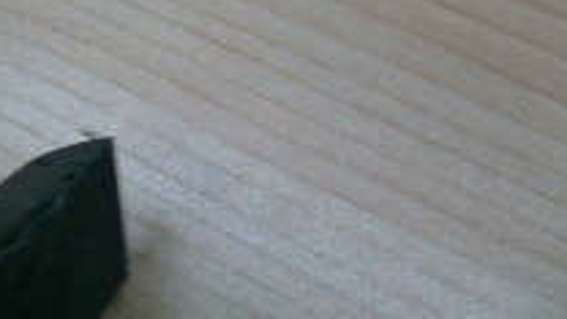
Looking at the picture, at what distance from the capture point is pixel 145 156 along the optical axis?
11.0 cm

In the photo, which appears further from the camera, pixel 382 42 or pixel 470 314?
pixel 382 42

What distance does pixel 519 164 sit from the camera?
0.10 meters

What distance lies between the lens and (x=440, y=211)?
0.330ft

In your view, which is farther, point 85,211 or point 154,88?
point 154,88

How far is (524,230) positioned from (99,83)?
0.272ft

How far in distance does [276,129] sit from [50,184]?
4.5 centimetres

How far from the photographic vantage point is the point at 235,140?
0.11m

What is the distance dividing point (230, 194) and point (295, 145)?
0.047ft

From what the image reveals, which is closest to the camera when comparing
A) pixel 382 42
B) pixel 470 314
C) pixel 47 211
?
pixel 47 211

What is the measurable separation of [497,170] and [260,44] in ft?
0.17

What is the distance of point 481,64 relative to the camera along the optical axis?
0.11m

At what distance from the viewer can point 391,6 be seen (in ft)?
0.39

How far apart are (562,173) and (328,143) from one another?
0.138 ft

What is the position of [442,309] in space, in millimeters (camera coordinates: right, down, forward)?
(26, 24, 94)

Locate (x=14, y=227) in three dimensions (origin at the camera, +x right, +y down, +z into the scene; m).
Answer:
(-0.028, 0.007, 0.066)

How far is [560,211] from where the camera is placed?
9.8 centimetres

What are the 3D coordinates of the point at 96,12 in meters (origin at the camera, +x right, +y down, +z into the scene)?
(-0.038, -0.030, 0.124)

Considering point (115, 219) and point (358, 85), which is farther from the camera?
point (358, 85)

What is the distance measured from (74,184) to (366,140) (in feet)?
0.17

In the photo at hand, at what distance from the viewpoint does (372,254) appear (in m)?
0.10

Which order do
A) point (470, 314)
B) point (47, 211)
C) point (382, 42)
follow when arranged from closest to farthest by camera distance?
point (47, 211), point (470, 314), point (382, 42)

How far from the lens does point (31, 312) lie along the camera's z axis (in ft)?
0.22
